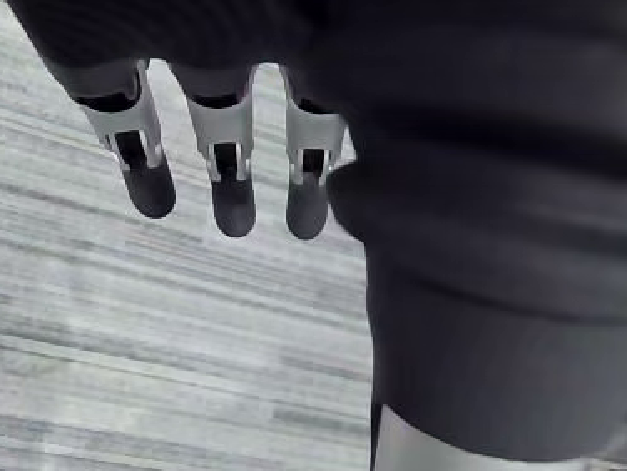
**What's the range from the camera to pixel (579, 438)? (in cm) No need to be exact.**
approx. 6cm

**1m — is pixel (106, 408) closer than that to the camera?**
yes

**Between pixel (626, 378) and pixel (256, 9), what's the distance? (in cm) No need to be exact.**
approx. 7cm

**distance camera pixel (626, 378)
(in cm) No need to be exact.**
approx. 6cm

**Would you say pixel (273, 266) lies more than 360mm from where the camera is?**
yes

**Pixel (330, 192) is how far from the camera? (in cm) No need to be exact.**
approx. 7cm

